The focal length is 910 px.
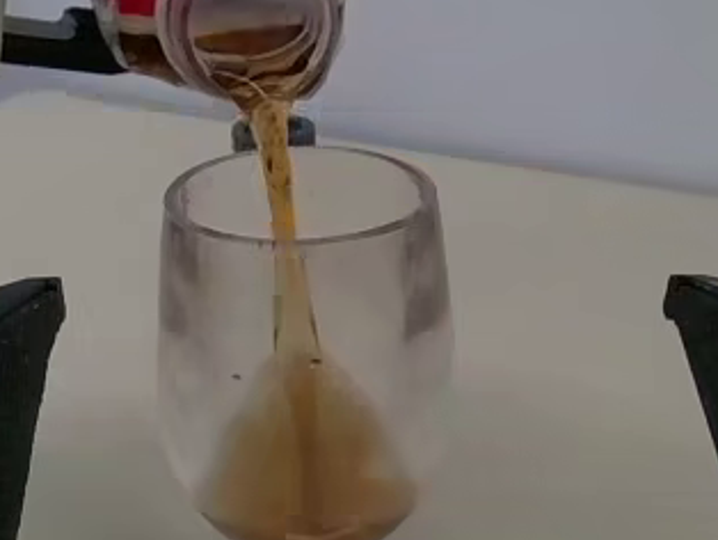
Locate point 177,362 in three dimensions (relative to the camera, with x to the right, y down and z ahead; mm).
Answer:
(-40, 20, 197)

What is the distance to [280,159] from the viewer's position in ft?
0.645

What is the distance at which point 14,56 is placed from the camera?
20.4 centimetres

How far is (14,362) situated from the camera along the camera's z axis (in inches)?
3.32

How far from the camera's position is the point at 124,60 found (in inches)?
7.46

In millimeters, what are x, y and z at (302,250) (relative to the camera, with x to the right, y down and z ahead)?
(-12, -4, 179)

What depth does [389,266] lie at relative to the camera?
0.187 m

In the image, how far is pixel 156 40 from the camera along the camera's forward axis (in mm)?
183

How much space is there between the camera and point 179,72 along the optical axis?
0.188 meters

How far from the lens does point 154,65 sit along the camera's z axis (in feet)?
0.623

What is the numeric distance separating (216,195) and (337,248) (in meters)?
0.032
